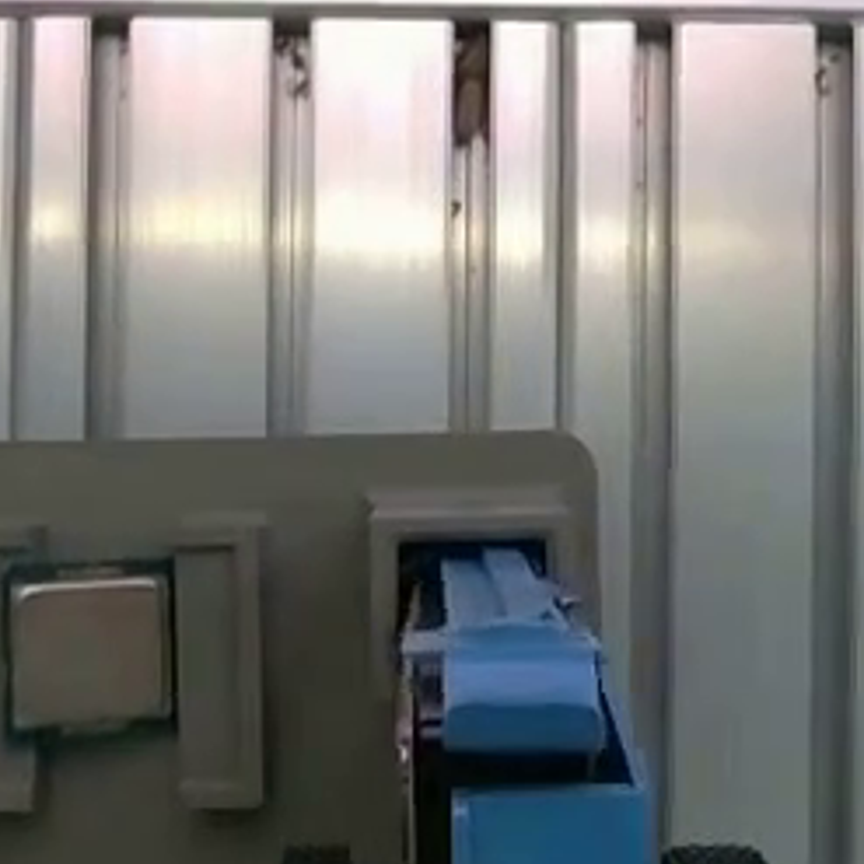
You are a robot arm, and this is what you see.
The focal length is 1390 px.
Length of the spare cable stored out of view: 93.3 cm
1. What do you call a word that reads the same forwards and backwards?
A word that reads the same in both directions is called a palindrome.
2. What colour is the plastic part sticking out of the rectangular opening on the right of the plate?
Light blue
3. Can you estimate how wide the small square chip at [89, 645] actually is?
Approx. 3.2 cm.
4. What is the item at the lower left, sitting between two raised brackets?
It looks like a square computer chip with a metallic top.
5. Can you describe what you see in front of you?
A flat plate with rounded corners and raised brackets fills the lower part of the view, holding a square metal-topped piece and a plastic part in a rectangular opening. Behind it are shiny, ridged metal strips running up and down, with some dark marks near the top.
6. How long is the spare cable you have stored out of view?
93.3 cm
